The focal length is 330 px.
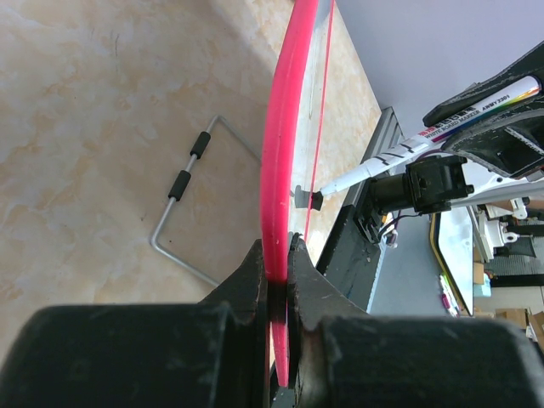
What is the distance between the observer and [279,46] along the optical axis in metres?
0.448

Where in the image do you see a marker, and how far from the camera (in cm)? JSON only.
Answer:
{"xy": [459, 119], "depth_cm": 17.5}

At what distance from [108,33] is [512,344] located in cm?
30.6

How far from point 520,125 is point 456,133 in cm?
4.1

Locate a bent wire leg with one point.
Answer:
(179, 184)

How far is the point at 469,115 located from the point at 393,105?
66.8cm

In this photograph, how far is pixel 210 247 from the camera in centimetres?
29.5

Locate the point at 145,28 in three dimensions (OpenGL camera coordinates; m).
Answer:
(-0.112, 0.151, -0.281)

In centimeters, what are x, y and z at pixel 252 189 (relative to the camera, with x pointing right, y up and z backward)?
(-2.5, 1.6, -35.4)

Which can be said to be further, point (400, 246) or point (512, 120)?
point (400, 246)

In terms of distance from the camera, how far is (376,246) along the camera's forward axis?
57.1 cm

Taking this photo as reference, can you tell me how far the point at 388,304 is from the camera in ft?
1.892

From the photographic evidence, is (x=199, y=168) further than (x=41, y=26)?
Yes

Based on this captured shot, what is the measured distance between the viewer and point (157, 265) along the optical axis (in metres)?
0.253

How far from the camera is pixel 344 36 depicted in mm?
656

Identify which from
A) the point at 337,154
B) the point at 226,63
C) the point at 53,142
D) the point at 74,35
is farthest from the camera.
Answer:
the point at 337,154

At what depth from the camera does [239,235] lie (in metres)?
0.326

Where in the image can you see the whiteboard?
(280, 153)

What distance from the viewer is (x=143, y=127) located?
0.263m

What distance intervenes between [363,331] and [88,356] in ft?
0.087
